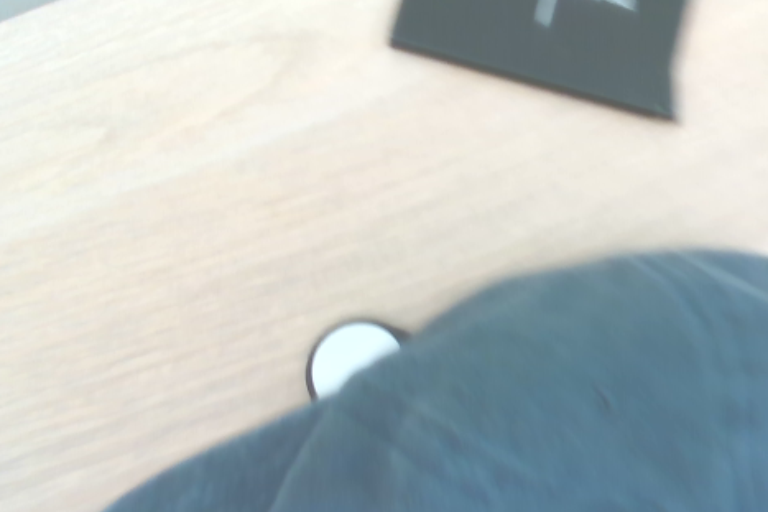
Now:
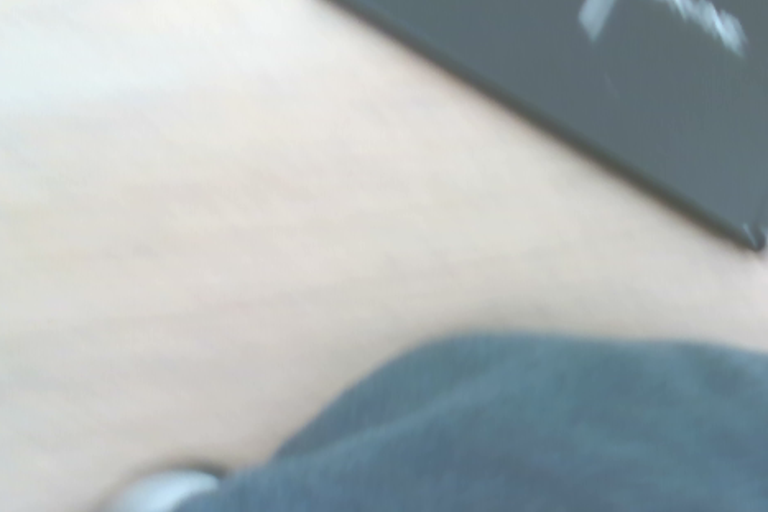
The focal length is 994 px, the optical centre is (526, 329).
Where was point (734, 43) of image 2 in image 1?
[630, 6]
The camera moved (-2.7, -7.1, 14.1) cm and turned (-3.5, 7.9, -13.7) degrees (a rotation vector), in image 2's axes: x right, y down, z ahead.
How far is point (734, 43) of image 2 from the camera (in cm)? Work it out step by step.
In image 1: (630, 6)
Lens distortion: small
Corrected for the turn = (630, 6) rotated by (3.5, -7.9, 13.7) degrees = (576, -40)
Disparity in x = 576 - 734 = -158 px
Pixels from centre = 576 - 526 = 50 px
Depth = (focal length * move right - pixels from centre * move ahead) / disparity = (994 * (-2.7) - 50 * 14.1) / (-158) = (-2683.8 - 705) / (-158) = -3388.8 / (-158) = 21.4 cm
